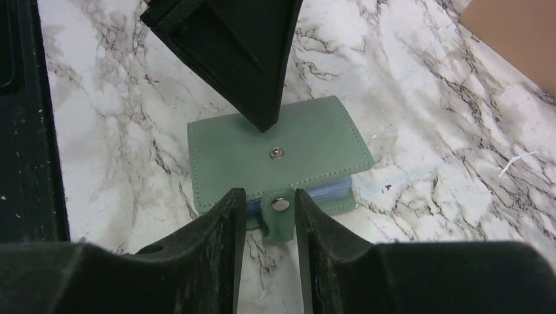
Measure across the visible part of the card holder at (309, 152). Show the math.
True size ~ 10.6 cm
Opposite edges: (193, 189), (371, 157)
Apparent size = sqrt((371 - 193)**2 + (189 - 157)**2) = 181 px
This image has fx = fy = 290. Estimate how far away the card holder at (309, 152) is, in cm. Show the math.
Depth = focal length * true size / apparent size = 290 * 10.6 / 181 = 17.0 cm
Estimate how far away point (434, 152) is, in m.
0.207
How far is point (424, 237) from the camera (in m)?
0.185
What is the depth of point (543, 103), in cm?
22.4
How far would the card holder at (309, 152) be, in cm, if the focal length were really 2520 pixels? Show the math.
Depth = focal length * true size / apparent size = 2520 * 10.6 / 181 = 147.6 cm
